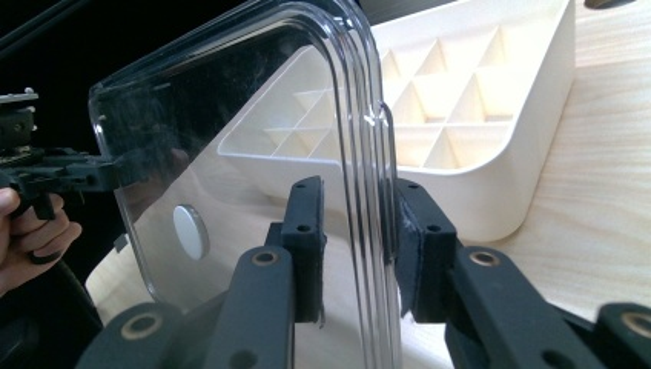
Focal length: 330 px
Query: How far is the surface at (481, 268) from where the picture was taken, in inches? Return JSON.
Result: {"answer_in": 2.6}
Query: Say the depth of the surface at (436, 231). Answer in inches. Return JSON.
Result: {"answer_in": 3.0}
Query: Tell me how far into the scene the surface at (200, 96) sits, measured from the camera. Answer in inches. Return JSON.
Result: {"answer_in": 7.7}
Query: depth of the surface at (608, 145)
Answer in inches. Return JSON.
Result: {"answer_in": 8.5}
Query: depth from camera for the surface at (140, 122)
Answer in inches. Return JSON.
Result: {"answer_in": 10.0}
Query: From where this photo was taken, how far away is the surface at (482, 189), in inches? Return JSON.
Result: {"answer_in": 6.9}
